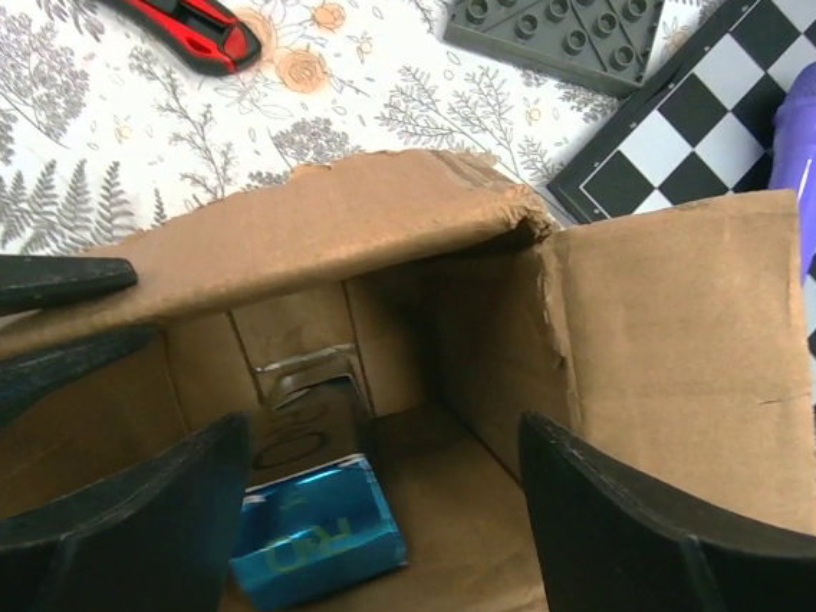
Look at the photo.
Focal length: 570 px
(1) From the camera's view, to reach the blue carton @ (336, 532), which way must the box @ (650, 331) travel horizontally?
Solution: left
(2) Which way, up or down in the image, would the blue carton @ (336, 532) have to slide to end up at the box @ (650, 331)?
Solution: up
